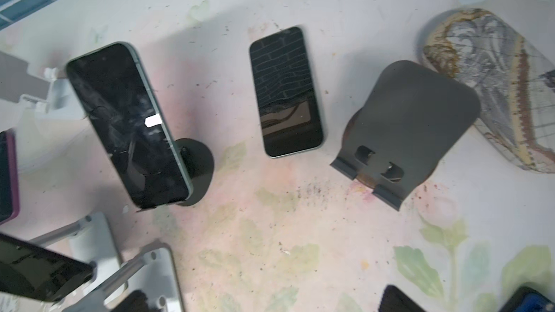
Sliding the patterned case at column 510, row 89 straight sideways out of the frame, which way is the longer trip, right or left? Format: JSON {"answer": "left"}
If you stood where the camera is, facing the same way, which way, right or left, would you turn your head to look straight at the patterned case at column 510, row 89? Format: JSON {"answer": "right"}
